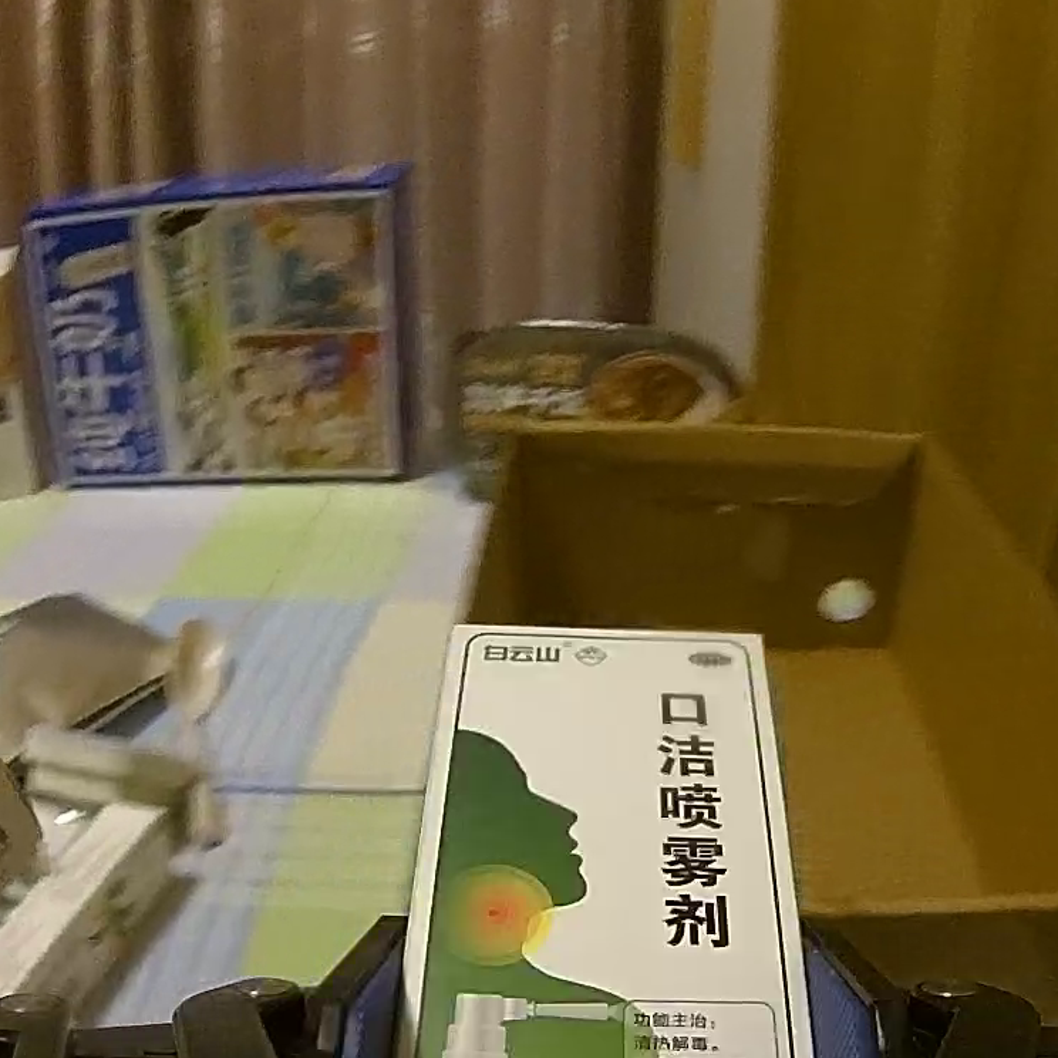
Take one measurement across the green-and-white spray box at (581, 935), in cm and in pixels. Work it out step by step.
True size ≈ 4.9 cm
Endpoints: (410, 928), (799, 944)
Apparent size = √((799 − 410)² + (944 − 928)²) = 389 px
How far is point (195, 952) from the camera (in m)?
0.390
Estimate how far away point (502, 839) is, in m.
0.140
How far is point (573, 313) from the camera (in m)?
1.573
